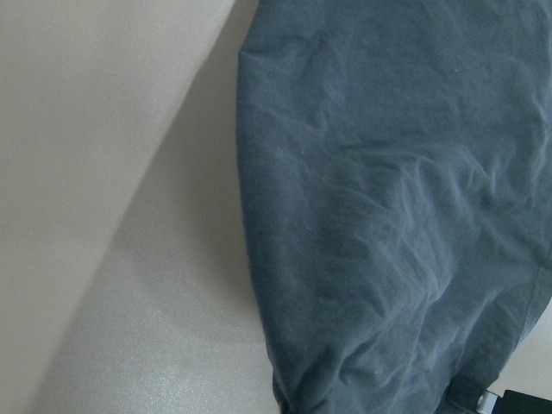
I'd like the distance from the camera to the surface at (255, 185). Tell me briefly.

Maybe 211 mm.

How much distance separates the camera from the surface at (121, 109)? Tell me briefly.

It's about 193 mm away.

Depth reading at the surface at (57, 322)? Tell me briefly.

The camera is 195 mm from the surface at (57, 322).

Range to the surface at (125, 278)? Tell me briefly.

I'd estimate 206 mm.

